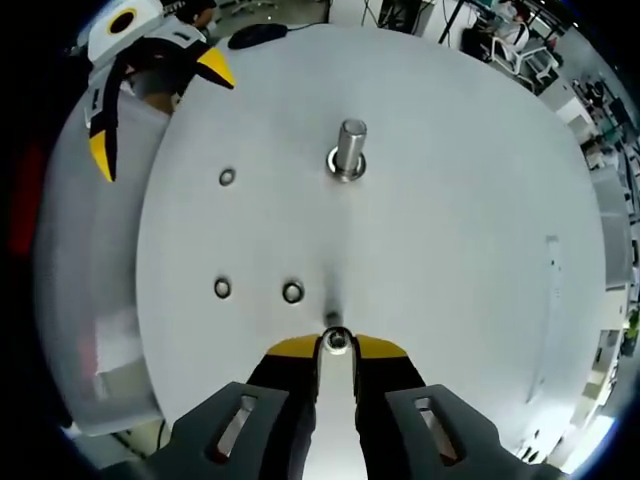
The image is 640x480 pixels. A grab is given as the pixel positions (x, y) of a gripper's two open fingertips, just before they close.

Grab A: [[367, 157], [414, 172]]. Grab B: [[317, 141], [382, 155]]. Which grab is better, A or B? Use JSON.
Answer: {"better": "B", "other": "finger_hits_object"}

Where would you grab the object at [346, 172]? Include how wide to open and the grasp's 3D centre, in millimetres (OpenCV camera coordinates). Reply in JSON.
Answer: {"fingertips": [[324, 147], [373, 157]], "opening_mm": 41, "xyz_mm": [18, -75, 162]}

